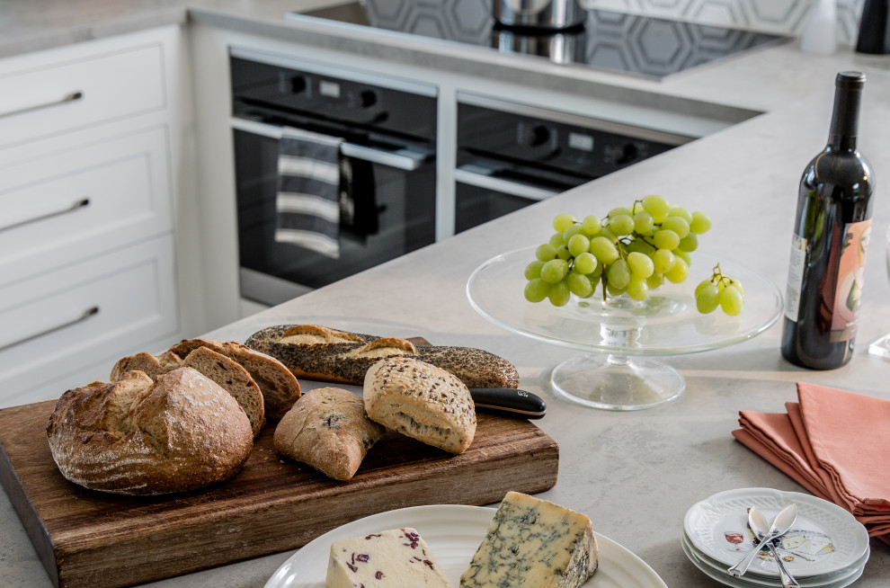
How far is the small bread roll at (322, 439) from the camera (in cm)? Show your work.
Opposite edges: (353, 393), (302, 463)
Physical size ≈ 7.4 cm
Size in pixels = √((353 − 302)² + (463 − 393)²) = 87 px
Focal length ≈ 990 px
Distance = focal length × physical size ÷ size in pixels = 990 × 7.4 ÷ 87 = 84.2 cm
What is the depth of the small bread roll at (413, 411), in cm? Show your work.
Opposite edges: (364, 377), (476, 422)
Physical size ≈ 10.5 cm
Size in pixels = √((476 − 364)² + (422 − 377)²) = 121 px
Distance = focal length × physical size ÷ size in pixels = 990 × 10.5 ÷ 121 = 85.9 cm
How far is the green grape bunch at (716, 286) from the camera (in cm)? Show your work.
Opposite edges: (717, 263), (735, 315)
Physical size ≈ 5.7 cm
Size in pixels = √((735 − 717)² + (315 − 263)²) = 55 px
Distance = focal length × physical size ÷ size in pixels = 990 × 5.7 ÷ 55 = 102.6 cm
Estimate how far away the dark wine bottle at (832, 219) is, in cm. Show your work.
Opposite edges: (853, 71), (814, 369)
Physical size ≈ 31.0 cm
Size in pixels = √((853 − 814)² + (369 − 71)²) = 301 px
Distance = focal length × physical size ÷ size in pixels = 990 × 31.0 ÷ 301 = 102.0 cm
